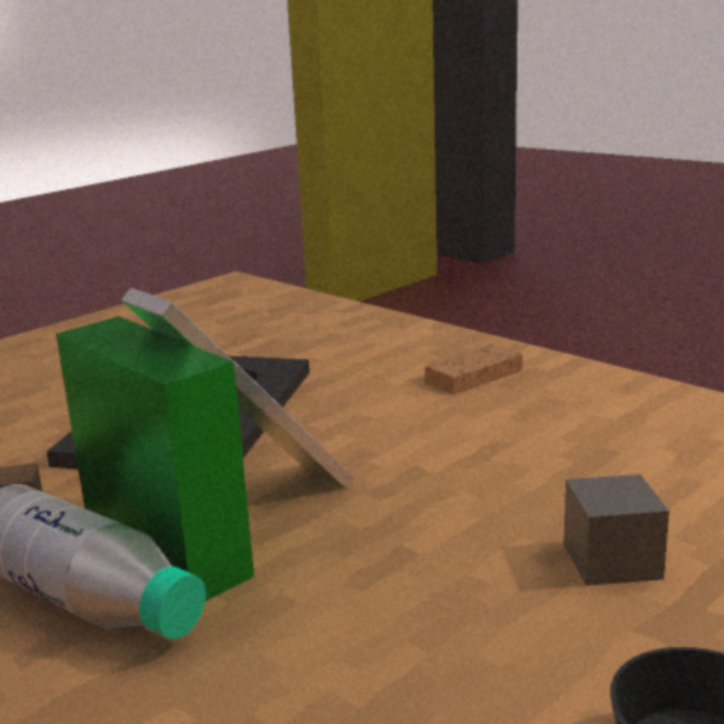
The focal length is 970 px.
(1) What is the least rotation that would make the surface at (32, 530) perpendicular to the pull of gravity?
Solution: Approx. 36°
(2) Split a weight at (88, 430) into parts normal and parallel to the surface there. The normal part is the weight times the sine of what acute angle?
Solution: Approx. 0°
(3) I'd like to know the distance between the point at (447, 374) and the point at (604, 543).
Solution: Approx. 25.8 cm
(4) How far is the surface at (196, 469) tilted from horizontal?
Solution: Approx. 90°
